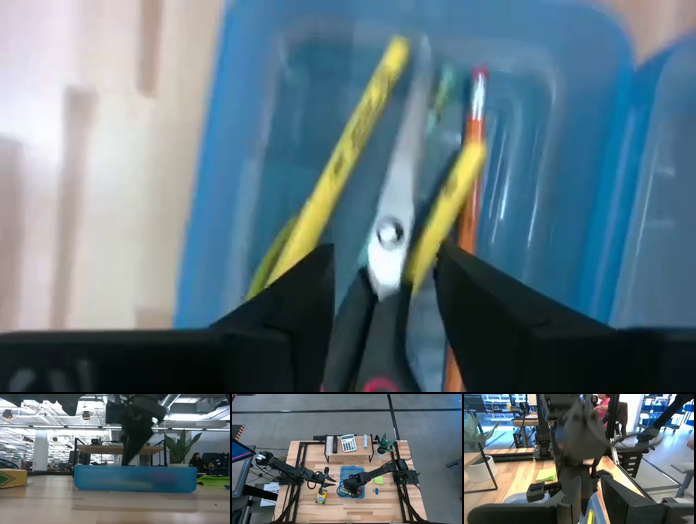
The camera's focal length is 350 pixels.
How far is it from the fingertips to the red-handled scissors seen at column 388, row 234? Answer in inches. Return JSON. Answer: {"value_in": 0.6}
